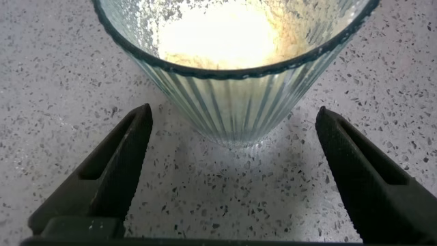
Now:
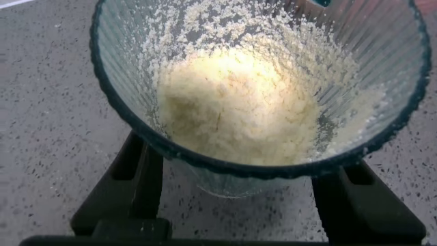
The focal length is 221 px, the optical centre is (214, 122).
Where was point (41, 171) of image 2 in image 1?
[4, 153]
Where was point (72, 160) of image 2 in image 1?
[37, 137]
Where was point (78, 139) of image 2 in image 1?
[41, 115]
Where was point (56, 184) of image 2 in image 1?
[22, 164]
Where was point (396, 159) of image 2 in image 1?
[373, 91]
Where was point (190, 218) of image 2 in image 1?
[167, 177]
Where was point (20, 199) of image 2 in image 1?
out of view
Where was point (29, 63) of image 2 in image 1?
out of view
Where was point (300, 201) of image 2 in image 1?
[278, 145]
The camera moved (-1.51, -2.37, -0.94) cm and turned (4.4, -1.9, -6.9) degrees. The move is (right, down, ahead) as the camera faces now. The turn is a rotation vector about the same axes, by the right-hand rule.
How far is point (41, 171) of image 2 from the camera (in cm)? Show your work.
In image 1: (4, 153)
Lens distortion: small
With the camera's turn undone = (4, 153) rotated by (-4.4, 1.9, 6.9) degrees = (13, 145)
Disparity in x = 13 − 41 = -28 px
Pixels from centre = 13 − 214 = -201 px
Depth = (focal length × move right − pixels from centre × move ahead) ÷ disparity = (221 × (-1.51) − (-201) × (-0.94)) ÷ (-28) = (-333.71 − 188.94) ÷ (-28) = -522.65 ÷ (-28) = 18.7 cm
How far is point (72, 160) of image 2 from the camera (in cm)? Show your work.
In image 1: (37, 137)
Lens distortion: small
With the camera's turn undone = (37, 137) rotated by (-4.4, 1.9, 6.9) degrees = (46, 133)
Disparity in y = 133 − 160 = -27 px
Pixels from centre = 133 − 122 = 11 px
Depth = (focal length × move down − pixels from centre × move ahead) ÷ disparity = (221 × (-2.37) − 11 × (-0.94)) ÷ (-27) = (-523.77 − (-10.34)) ÷ (-27) = -513.43 ÷ (-27) = 19.0 cm
